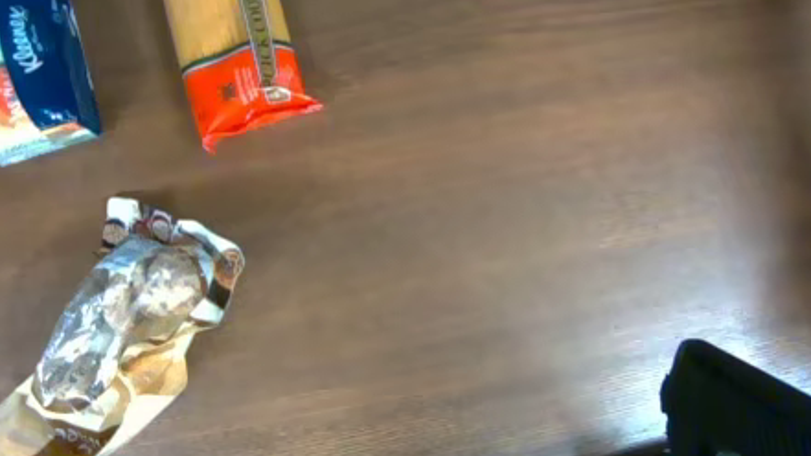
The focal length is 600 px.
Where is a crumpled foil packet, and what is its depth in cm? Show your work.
Position in the image: (133, 319)
Edges: (56, 325), (181, 391)
Size in the image = √((181 − 56)² + (391 − 325)²) = 141 px
Real size ≈ 9.0 cm
Distance from the camera = focal length × real size ÷ size in the image = 600 × 9.0 ÷ 141 = 38.3 cm
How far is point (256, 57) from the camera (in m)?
0.41
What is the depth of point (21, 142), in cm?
38.4
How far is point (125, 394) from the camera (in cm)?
36.8
